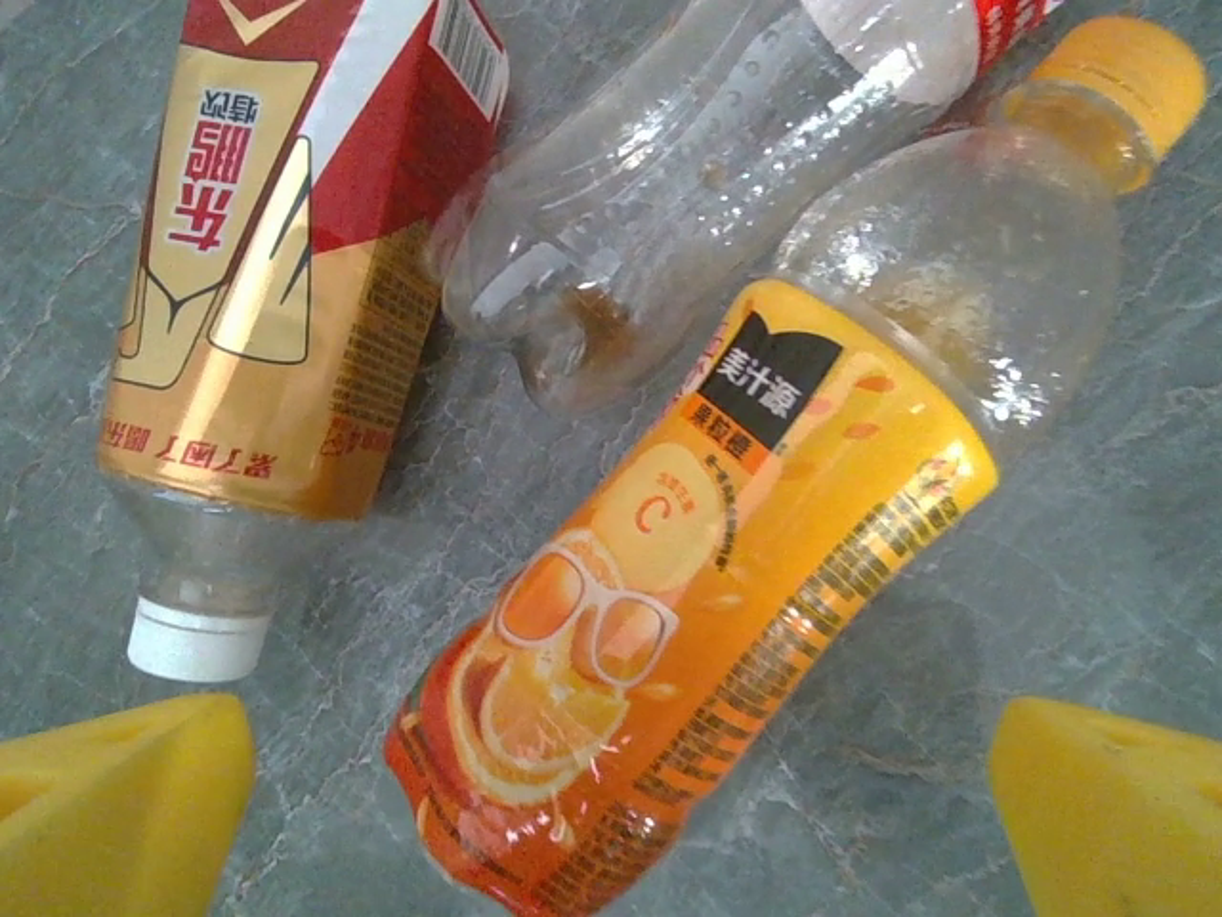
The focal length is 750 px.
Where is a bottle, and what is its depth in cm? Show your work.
Location: (930, 310)
Edges: (709, 370), (923, 546)
Size in the image = sqrt((923 - 709)**2 + (546 - 370)**2) = 277 px
Actual size ~ 5.1 cm
Depth = focal length * actual size / size in the image = 750 * 5.1 / 277 = 13.8 cm
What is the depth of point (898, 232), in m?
0.14
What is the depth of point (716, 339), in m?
0.15
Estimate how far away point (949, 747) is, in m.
0.17
